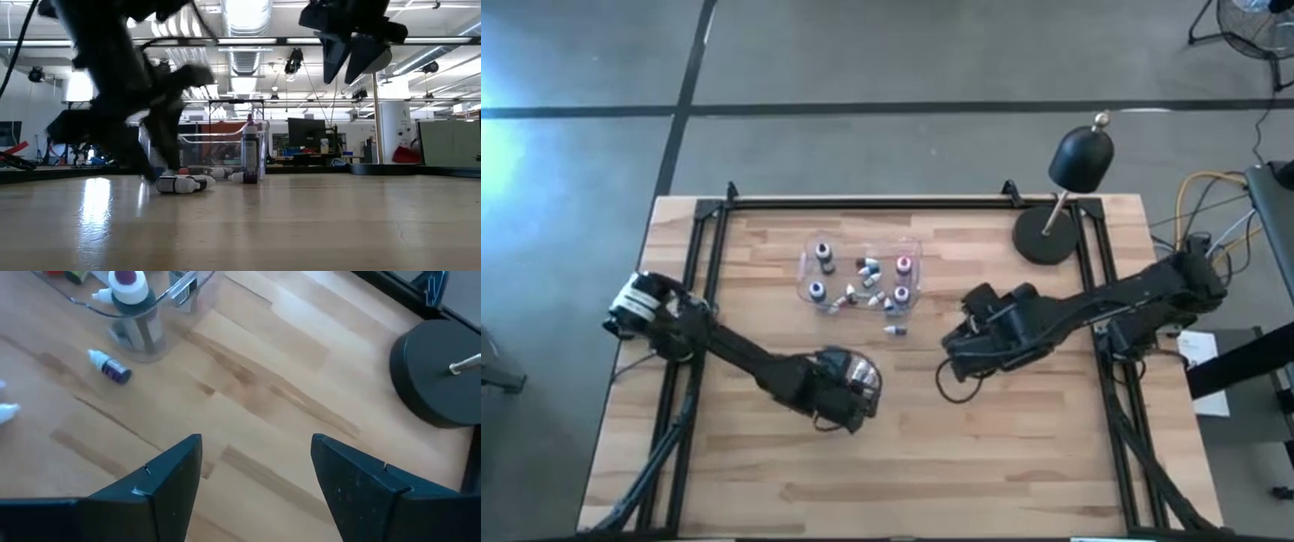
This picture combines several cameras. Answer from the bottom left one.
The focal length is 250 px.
Give the fingertip-relative position of the stray purple bottle at column 110, row 366, gripper frame. (in millimetres) A rough figure will do. Left 143 millimeters, up 6 millimeters, forward 152 millimeters.
